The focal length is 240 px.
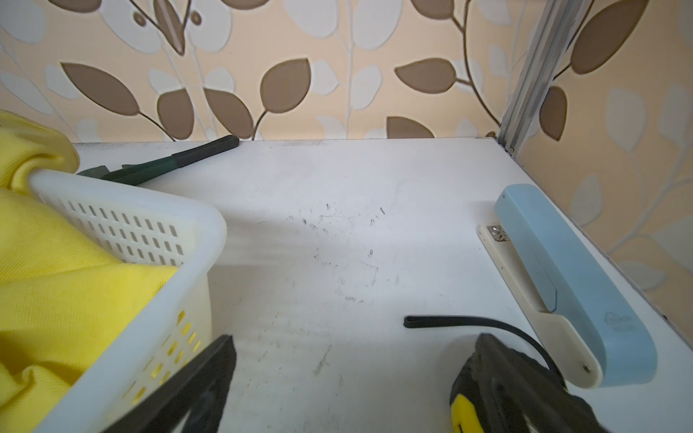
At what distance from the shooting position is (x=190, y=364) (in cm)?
7.5

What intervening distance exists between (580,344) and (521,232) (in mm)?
82

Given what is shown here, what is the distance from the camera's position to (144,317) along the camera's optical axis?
10.1 cm

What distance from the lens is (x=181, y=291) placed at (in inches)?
4.37

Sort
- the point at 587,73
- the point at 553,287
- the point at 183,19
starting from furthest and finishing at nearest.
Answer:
the point at 183,19 → the point at 587,73 → the point at 553,287

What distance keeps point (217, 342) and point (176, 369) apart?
74 millimetres

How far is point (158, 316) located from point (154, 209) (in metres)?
0.09

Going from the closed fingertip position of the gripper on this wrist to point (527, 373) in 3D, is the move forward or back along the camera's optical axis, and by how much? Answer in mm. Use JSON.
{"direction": "back", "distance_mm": 22}

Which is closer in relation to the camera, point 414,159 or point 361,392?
point 361,392

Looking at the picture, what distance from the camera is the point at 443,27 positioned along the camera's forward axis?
38.4cm

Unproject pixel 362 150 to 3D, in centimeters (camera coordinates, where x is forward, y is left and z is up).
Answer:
(42.4, -1.6, 9.9)

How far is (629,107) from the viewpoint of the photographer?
286 mm

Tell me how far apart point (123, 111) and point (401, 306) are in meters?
0.59

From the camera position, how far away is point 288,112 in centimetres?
45.6

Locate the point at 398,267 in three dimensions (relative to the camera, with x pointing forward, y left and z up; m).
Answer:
(0.244, -0.045, -0.053)

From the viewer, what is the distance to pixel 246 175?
1.214 feet

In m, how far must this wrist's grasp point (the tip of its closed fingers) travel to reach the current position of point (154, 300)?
0.09

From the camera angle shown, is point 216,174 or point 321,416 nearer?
point 321,416

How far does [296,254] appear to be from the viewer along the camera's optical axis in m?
0.26

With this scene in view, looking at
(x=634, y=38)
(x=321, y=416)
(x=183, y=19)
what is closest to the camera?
(x=321, y=416)

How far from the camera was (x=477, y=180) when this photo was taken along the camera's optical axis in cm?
35.4

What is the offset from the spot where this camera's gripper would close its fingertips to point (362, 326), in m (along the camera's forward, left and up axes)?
(0.107, -0.009, -0.039)

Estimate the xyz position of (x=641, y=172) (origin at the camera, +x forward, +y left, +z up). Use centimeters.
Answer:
(27.6, -32.8, 4.1)

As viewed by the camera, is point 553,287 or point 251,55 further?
point 251,55

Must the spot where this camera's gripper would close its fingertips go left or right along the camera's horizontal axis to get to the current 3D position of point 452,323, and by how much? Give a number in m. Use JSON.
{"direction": "right", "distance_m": 0.083}

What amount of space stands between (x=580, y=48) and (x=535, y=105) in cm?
9.2

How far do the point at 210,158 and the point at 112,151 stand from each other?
18.9 centimetres
